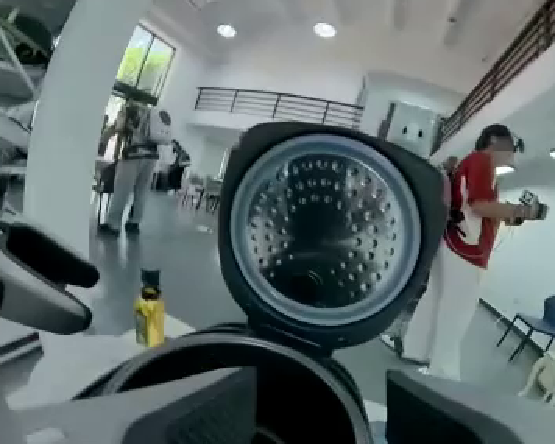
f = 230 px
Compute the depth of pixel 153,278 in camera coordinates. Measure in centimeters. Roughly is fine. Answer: 40 cm.
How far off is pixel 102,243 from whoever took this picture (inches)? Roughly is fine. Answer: 86 in.
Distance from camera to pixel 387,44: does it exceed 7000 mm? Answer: No.
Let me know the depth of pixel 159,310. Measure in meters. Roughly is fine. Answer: 0.41 m.
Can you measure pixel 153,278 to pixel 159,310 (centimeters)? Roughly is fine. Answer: 7 cm.
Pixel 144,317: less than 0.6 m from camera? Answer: Yes.
